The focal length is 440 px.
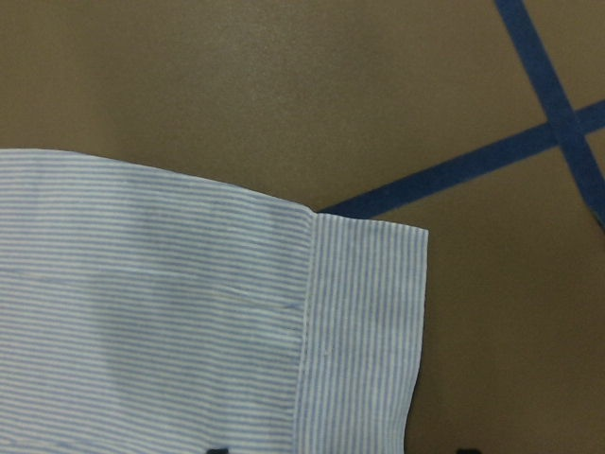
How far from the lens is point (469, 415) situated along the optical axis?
16.0 cm

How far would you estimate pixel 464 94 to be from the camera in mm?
170

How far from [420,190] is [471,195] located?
0.063ft

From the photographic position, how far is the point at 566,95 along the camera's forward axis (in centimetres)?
16.7

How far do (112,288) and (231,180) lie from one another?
0.063 metres

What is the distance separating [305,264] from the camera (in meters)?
0.167

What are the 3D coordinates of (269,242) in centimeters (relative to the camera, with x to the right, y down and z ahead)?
(-1.3, 0.7, 16.8)

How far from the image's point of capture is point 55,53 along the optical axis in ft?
0.623

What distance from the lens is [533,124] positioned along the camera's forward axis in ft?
0.548

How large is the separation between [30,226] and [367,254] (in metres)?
0.137

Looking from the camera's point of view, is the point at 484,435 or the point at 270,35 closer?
the point at 484,435

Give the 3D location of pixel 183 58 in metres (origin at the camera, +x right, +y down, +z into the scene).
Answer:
(-0.050, -0.070, 0.184)

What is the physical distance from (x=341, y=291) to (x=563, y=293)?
0.082m

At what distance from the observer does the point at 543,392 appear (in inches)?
6.25

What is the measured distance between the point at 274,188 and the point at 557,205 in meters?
0.108

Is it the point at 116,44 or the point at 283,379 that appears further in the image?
the point at 116,44

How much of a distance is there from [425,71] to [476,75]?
0.020m

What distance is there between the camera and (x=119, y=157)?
0.599ft

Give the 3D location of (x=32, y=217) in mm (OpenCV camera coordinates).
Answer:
(-111, -3, 179)

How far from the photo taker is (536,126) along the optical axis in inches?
6.56
